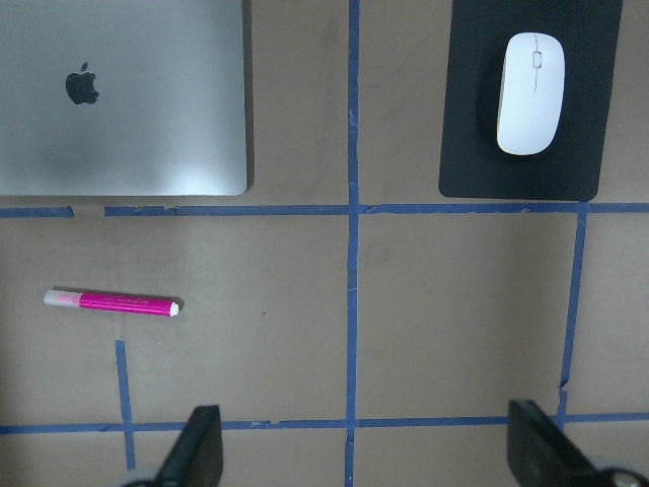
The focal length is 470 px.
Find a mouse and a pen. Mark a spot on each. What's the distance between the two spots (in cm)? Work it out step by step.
Mouse: pixel (530, 93), depth ≈ 44.5 cm
Pen: pixel (112, 302), depth ≈ 48.4 cm
Offset in the image plane ≈ 46.0 cm
Depth offset = 48.4 − 44.5 = 3.9 cm
Straight-line distance = √(offset in the image plane² + depth offset²) = √(46.0² + 3.9²) = 46.2 cm
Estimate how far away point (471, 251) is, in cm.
49.5
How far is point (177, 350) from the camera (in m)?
0.51
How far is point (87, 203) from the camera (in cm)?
47.6
